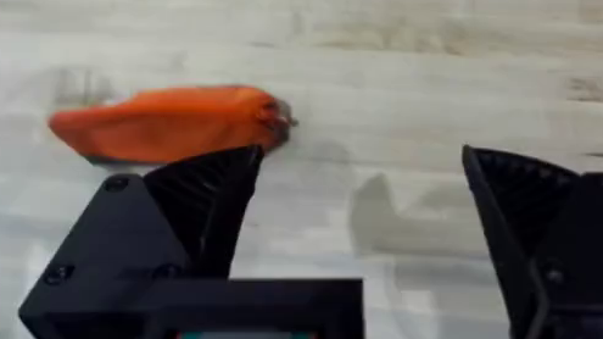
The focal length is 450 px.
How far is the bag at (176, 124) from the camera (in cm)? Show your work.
Physical span ≈ 24.0 cm
Endpoints: (61, 140), (289, 109)
Span in pixels = √((289 - 61)² + (140 - 109)²) = 230 px
Depth = focal length · physical span / span in pixels = 450 · 24.0 / 230 = 47.0 cm
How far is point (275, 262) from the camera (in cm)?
48.3
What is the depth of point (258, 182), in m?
0.50
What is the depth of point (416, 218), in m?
0.48
